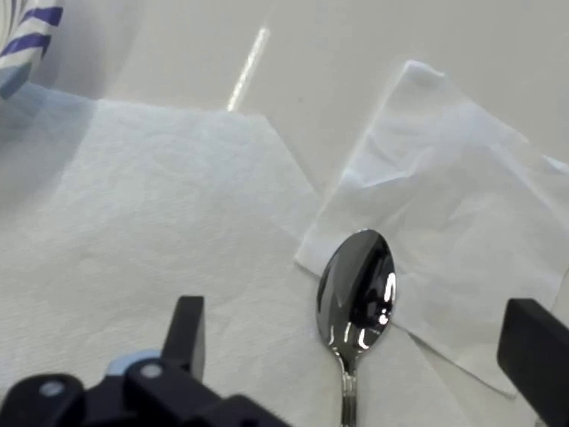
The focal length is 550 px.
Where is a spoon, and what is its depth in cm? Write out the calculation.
Location: (355, 291)
Edge pixels: (317, 323), (378, 338)
Size in pixels = sqrt((378 - 317)^2 + (338 - 323)^2) = 63 px
Actual size: about 2.8 cm
Depth = focal length * actual size / size in pixels = 550 * 2.8 / 63 = 24.4 cm
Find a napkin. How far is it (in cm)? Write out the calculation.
Location: (479, 208)
Edge pixels: (350, 160), (559, 284)
Size in pixels = sqrt((559 - 350)^2 + (284 - 160)^2) = 243 px
Actual size: about 12.3 cm
Depth = focal length * actual size / size in pixels = 550 * 12.3 / 243 = 27.8 cm
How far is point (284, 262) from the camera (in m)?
0.25
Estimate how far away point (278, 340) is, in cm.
24.0
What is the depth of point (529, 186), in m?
0.28
